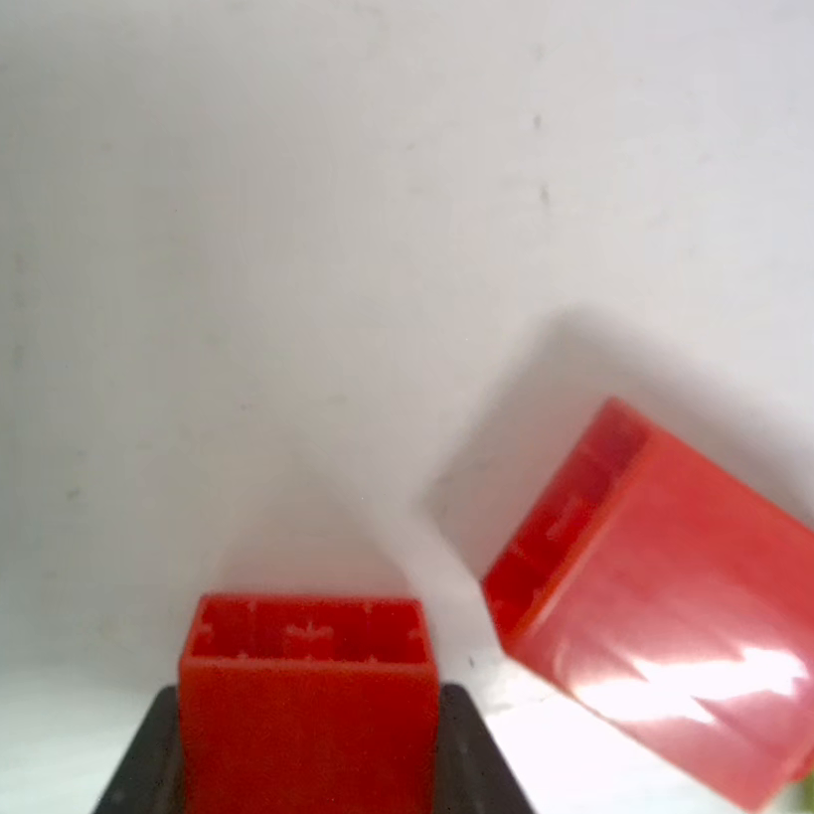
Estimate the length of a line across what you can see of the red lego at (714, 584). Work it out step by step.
Real size ≈ 3.1 cm
Opposite edges: (619, 727), (770, 502)
Size in pixels = √((770 − 619)² + (727 − 502)²) = 271 px
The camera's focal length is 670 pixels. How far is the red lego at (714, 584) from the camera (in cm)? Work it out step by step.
Distance from the camera = focal length × real size / size in pixels = 670 × 3.1 / 271 = 7.7 cm
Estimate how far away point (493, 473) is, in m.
0.09
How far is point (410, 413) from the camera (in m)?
0.09
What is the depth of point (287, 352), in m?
0.09
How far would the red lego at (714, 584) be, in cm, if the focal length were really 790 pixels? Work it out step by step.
Distance from the camera = focal length × real size / size in pixels = 790 × 3.1 / 271 = 9.0 cm
